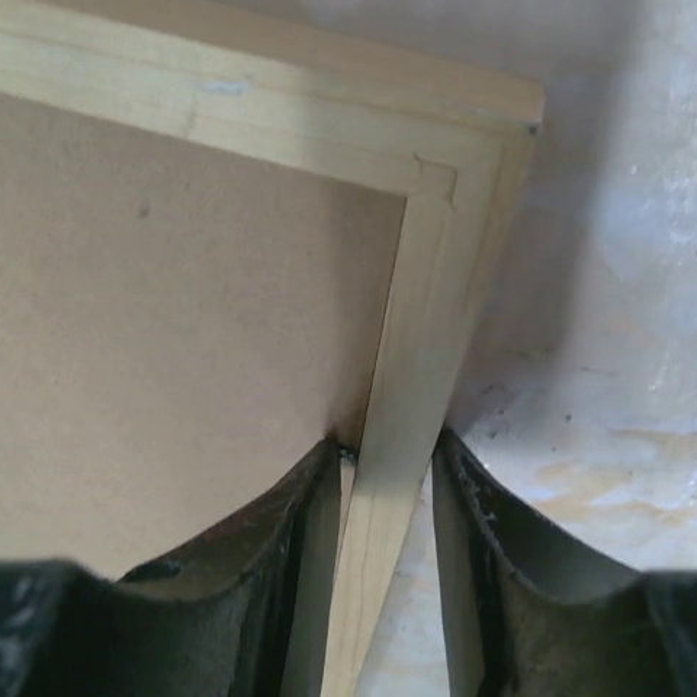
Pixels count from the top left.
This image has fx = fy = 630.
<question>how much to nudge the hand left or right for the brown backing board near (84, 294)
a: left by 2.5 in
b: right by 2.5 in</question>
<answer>a</answer>
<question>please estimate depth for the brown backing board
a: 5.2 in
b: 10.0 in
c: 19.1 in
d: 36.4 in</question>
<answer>a</answer>
